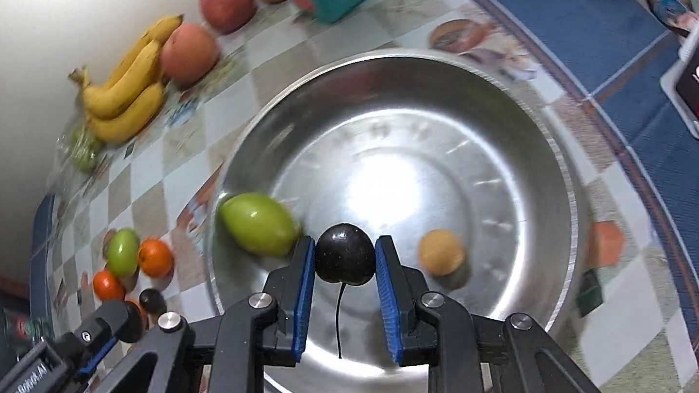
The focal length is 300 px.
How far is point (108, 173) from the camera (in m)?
0.34
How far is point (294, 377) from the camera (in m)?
0.14
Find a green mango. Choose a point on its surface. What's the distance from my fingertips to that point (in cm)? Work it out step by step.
Where the fingertips would meet: at (344, 250), depth ≈ 12.9 cm
Green mango: at (260, 225), depth ≈ 17.8 cm
Forward = object depth - fingertip depth = 17.8 - 12.9 = 4.9 cm
Right of the fingertips ≈ -5.1 cm
Down from the fingertips ≈ -0.1 cm
Total distance = sqrt(forward^2 + right^2 + down^2) = sqrt(4.9^2 + (-5.1)^2 + (-0.1)^2) = 7.1 cm
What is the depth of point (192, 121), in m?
0.29
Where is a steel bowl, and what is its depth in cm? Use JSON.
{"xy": [400, 144], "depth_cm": 20.2}
